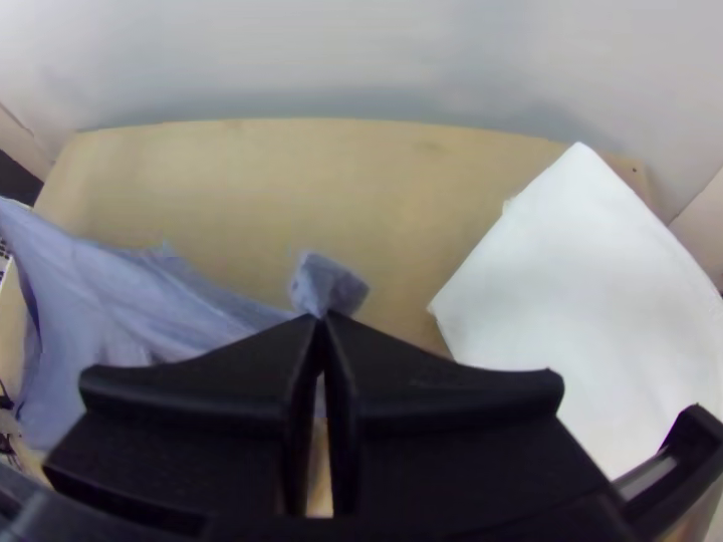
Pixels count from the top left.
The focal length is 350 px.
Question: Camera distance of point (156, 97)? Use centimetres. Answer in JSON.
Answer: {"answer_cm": 51.4}

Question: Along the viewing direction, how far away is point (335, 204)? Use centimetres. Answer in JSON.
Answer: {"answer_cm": 40.1}

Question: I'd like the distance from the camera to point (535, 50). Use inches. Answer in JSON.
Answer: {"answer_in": 12.5}

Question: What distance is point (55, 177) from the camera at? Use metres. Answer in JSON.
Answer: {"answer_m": 0.572}

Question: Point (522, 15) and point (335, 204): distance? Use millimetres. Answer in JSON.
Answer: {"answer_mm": 323}

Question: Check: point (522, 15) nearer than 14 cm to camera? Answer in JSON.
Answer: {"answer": false}

